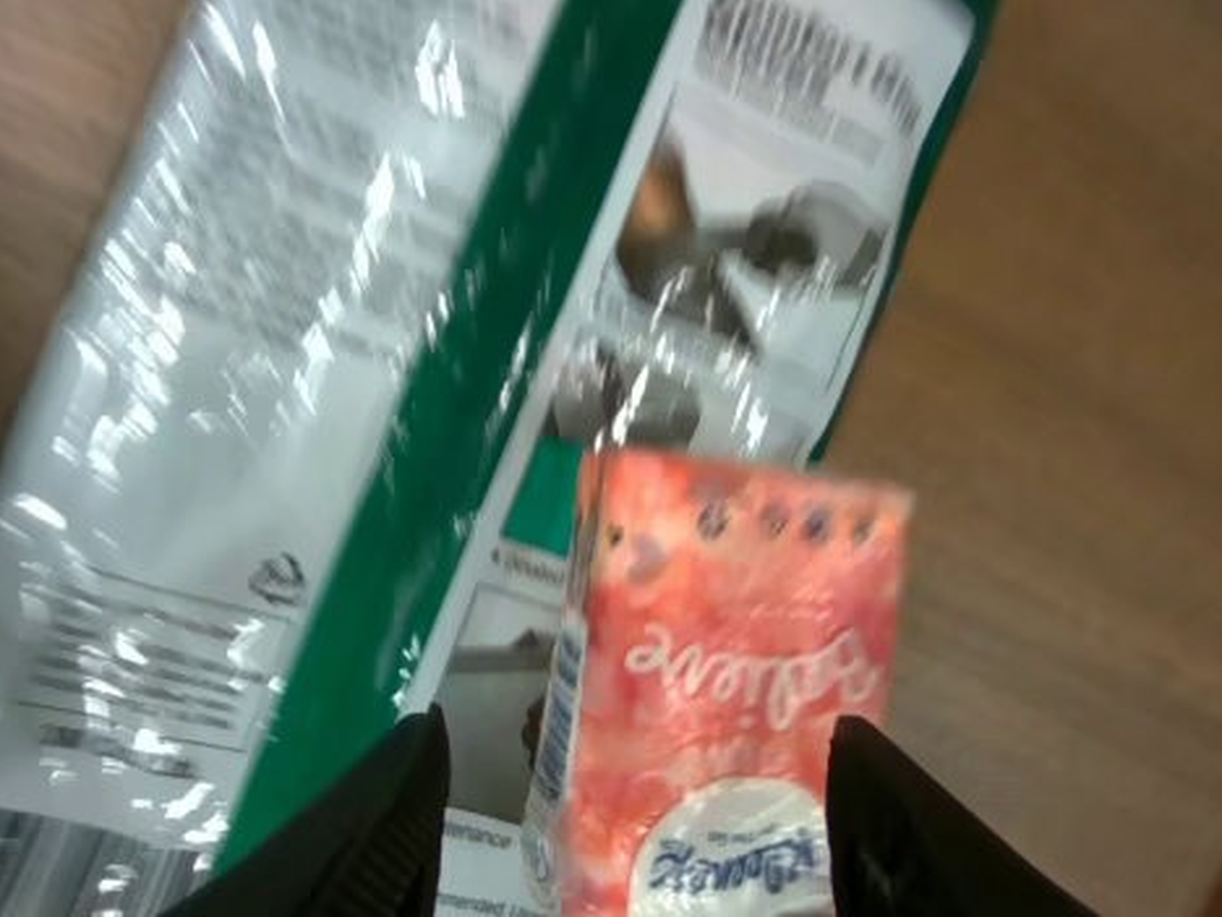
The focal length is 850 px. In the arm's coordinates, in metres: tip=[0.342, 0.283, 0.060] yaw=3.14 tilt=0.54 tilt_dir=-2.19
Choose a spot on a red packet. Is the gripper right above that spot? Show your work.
Red packet: pixel (729, 638)
Spot straight below the gripper: (566, 681)
Offset right in the picture ≈ 0.024 m
Offset up in the picture ≈ 0.006 m
Picture right, in the arm's axes = (cos(yaw), sin(yaw)) = (cos(3.14), sin(3.14)) = (-1.000, 0.002)
Picture up, in the arm's axes = (-sin(yaw), cos(yaw)) = (-0.002, -1.000)
Move = offset right × picture right + offset up × picture up = 0.024 × (-1.000, 0.002) + 0.006 × (-0.002, -1.000) = (-0.024, -0.006) m
Target = tip + move = (0.342, 0.283) + (-0.024, -0.006) = (0.318, 0.277) m
Distance to move = √((-0.024)² + (-0.006)²) = 0.025 m
Lined up (within 0.02 m)? 0.025 ≥ 0.02, so no
